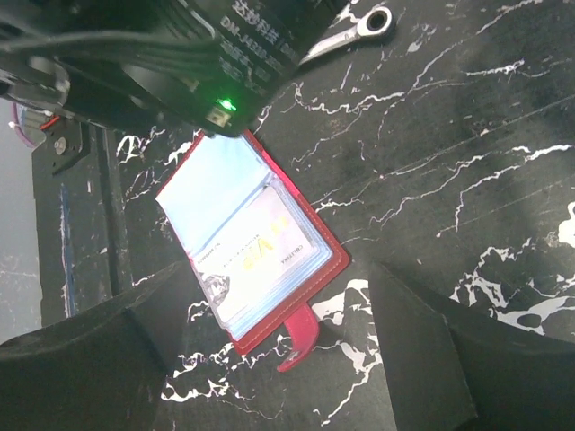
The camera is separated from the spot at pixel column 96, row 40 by four inches.
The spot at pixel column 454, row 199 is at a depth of eight inches.
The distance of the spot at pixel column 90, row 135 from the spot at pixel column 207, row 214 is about nine inches.
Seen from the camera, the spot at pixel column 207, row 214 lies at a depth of eleven inches.
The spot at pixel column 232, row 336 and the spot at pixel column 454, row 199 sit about seven inches from each other.
